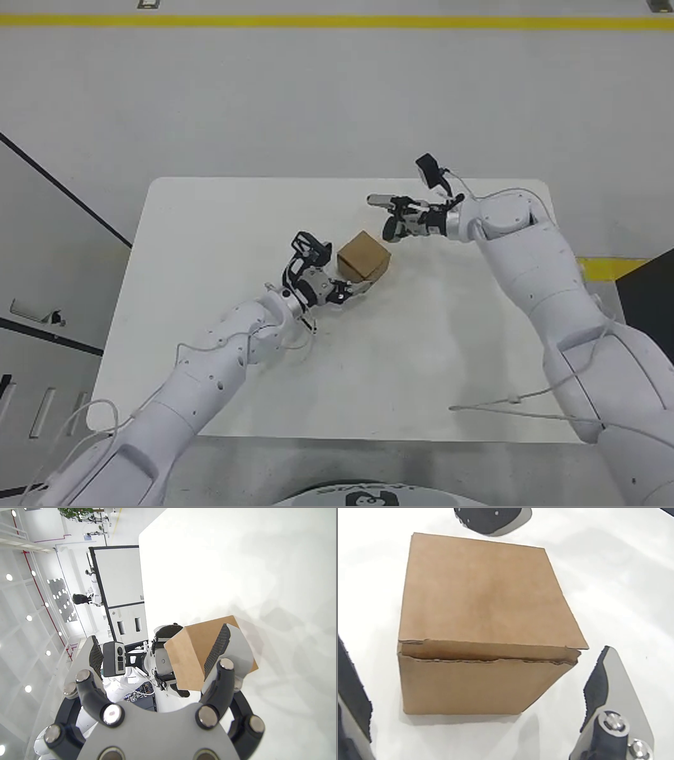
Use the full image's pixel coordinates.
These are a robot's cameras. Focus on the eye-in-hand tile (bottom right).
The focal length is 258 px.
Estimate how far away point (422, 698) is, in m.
0.15
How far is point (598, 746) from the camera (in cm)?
7.4
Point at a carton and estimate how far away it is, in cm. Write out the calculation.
Pixel: (482, 617)
Opposite edges: (399, 622), (585, 640)
Apparent size = √((585 − 399)² + (640 − 622)²) = 187 px
Actual size ≈ 8.1 cm
Depth = focal length × actual size / apparent size = 258 × 8.1 / 187 = 11.2 cm
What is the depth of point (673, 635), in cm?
26.0
